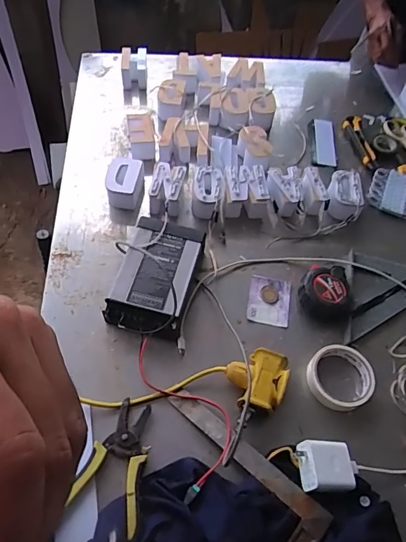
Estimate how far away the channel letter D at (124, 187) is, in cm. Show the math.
Edge pixels: (124, 157), (124, 210)
Real span ≈ 9.4 cm
Apparent span = 210 - 157 = 53 px
Focal length ≈ 420 px
Distance = focal length × real span / apparent span = 420 × 9.4 / 53 = 74.5 cm
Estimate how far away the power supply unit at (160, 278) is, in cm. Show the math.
Edge pixels: (174, 223), (140, 333)
Real span ≈ 17.6 cm
Apparent span = √((174 - 140)² + (333 - 223)²) = 115 px
Distance = focal length × real span / apparent span = 420 × 17.6 / 115 = 64.3 cm
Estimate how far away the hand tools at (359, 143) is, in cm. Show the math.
Edge pixels: (348, 116), (370, 170)
Real span ≈ 12.1 cm
Apparent span = √((370 - 348)² + (170 - 116)²) = 58 px
Distance = focal length × real span / apparent span = 420 × 12.1 / 58 = 87.6 cm
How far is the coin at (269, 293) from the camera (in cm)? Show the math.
Edge pixels: (270, 284), (270, 304)
Real span ≈ 3.3 cm
Apparent span = 304 - 284 = 20 px
Distance = focal length × real span / apparent span = 420 × 3.3 / 20 = 69.3 cm
